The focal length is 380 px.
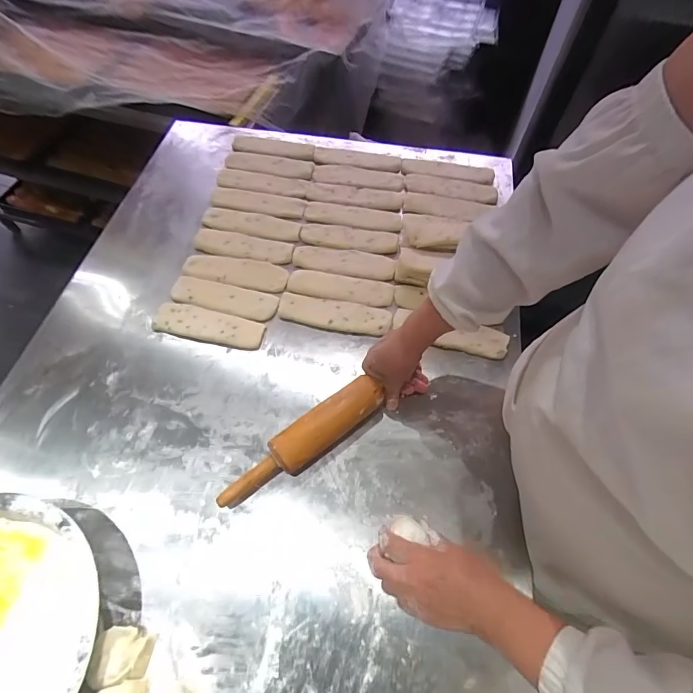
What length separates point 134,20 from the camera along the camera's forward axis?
111.1 cm

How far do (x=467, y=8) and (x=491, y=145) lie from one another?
1.556ft

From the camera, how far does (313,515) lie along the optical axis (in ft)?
1.631

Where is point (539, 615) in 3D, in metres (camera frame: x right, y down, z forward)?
(0.182, 0.255, 0.356)

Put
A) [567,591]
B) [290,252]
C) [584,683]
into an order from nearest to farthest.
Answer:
[584,683] → [567,591] → [290,252]

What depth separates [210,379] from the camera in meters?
0.595

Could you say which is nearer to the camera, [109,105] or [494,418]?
[494,418]

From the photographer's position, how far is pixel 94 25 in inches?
44.66

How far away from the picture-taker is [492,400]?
57.6cm

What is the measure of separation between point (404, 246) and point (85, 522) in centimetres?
63.6

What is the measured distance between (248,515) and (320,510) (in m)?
0.095

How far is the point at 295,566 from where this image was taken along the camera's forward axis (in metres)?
0.468

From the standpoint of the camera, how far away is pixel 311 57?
1005 mm

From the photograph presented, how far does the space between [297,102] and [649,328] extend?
110.6 cm

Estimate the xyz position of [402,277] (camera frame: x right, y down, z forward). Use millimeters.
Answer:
(99, -124, 674)

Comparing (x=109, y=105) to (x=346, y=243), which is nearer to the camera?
(x=346, y=243)

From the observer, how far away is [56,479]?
53.0 centimetres

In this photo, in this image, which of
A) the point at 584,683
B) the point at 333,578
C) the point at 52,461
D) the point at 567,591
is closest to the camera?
the point at 584,683

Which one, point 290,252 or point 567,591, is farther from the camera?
point 290,252

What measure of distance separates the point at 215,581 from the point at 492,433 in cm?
41.6

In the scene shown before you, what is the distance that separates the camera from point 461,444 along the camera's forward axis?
54.5cm

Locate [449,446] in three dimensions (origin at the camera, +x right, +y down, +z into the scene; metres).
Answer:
(0.148, 0.145, 0.543)

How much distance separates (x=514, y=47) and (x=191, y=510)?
139.9 cm
